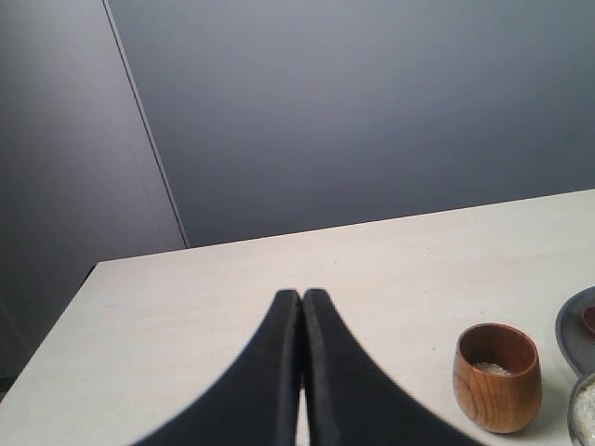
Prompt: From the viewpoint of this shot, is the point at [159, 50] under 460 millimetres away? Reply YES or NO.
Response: NO

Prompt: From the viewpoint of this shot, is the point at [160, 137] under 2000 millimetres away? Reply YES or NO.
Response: YES

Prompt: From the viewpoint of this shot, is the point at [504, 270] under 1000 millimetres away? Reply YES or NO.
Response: YES

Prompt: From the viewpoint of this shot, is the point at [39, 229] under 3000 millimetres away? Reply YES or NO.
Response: YES

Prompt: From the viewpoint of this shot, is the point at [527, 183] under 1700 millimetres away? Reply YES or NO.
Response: YES

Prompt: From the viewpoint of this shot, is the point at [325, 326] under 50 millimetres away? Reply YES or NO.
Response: NO

